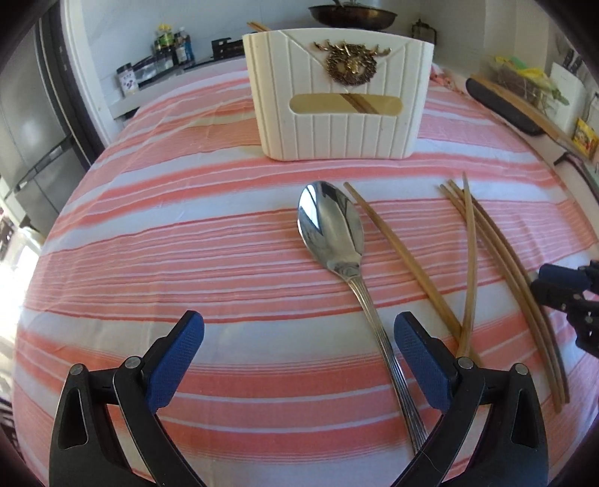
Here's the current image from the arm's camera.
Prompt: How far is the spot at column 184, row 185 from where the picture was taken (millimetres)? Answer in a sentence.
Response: The spot at column 184, row 185 sits 202 millimetres from the camera.

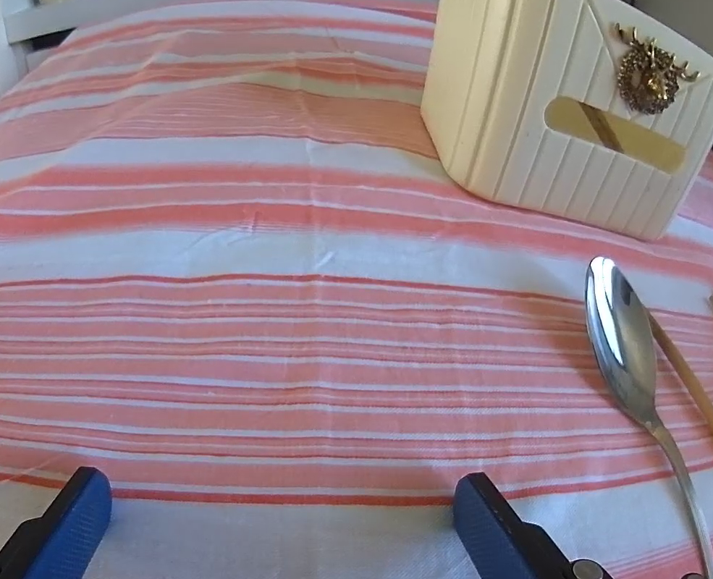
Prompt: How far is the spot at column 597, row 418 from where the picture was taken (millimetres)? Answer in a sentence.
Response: The spot at column 597, row 418 sits 139 millimetres from the camera.

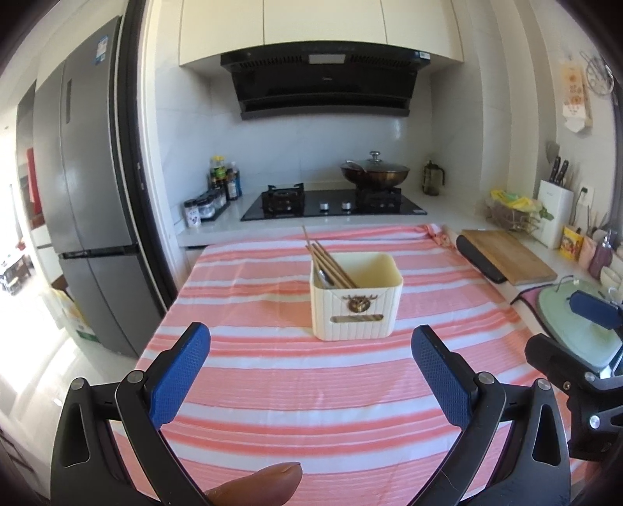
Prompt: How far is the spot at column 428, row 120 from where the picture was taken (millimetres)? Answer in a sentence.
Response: The spot at column 428, row 120 sits 1122 millimetres from the camera.

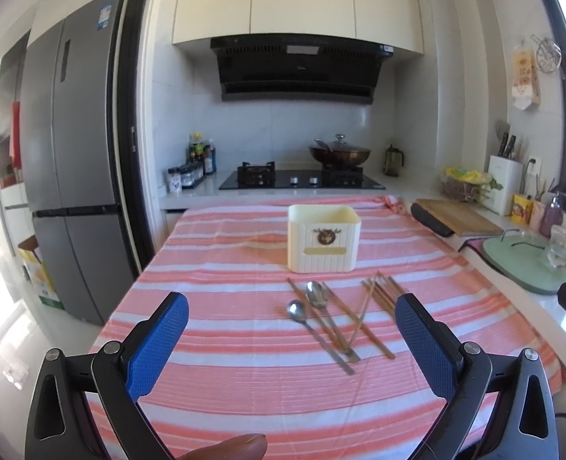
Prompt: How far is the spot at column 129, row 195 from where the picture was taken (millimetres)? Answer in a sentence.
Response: The spot at column 129, row 195 sits 863 millimetres from the camera.

